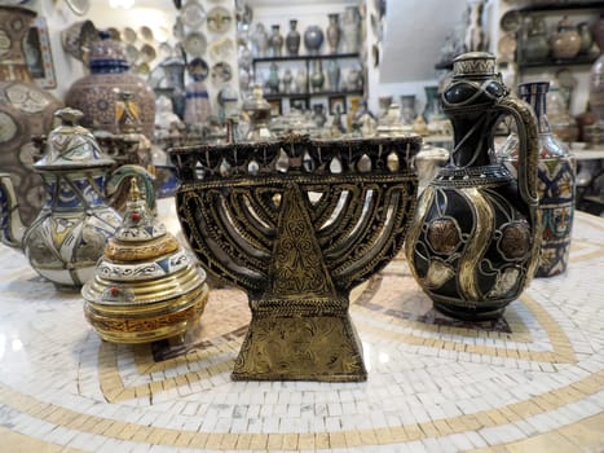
### From this vantage point, how far off is the blue and white ceramic vase @ [549, 183]?
A) 59 inches
B) 30 inches
B

### From this vantage point, how far off is the menorah candle holder @ [296, 241]?
A) 162 inches
B) 23 inches
C) 85 inches
D) 45 inches
B

### From this vantage point, how far off is the jar lid @ [71, 145]?
A) 31 inches
B) 16 inches
A

### From this vantage point, how far off is the brass lidded box @ [144, 281]?
A) 24 inches
B) 46 inches
A

### From this vantage point, how far off is the ceramic lidded urn @ [477, 202]?
A) 49 inches
B) 184 inches
C) 25 inches
D) 95 inches
C

### How long does the blue and white ceramic vase @ [549, 183] measure from end to end?
A) 21 inches
B) 9 inches
B

